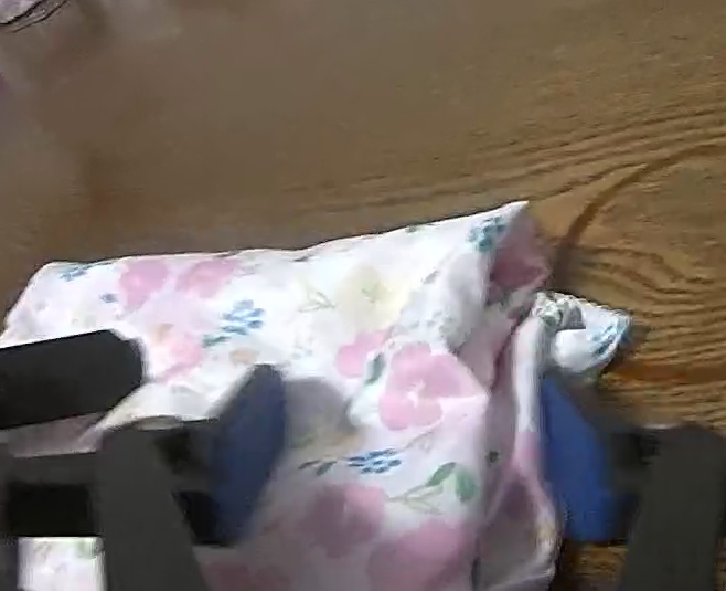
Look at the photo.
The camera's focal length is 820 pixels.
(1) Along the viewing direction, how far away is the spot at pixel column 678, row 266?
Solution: Its depth is about 18.2 cm.
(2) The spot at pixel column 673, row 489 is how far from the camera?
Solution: Estimated at 8.2 cm.
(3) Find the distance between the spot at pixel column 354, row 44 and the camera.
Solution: About 36.0 cm from the camera.
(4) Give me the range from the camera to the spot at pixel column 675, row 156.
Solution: Looks like 20.8 cm.
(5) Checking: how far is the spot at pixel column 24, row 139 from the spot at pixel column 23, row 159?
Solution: Best guess: 4.0 cm.
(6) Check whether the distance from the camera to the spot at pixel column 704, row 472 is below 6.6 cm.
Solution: No
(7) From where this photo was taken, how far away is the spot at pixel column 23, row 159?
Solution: It's roughly 47.8 cm from the lens.
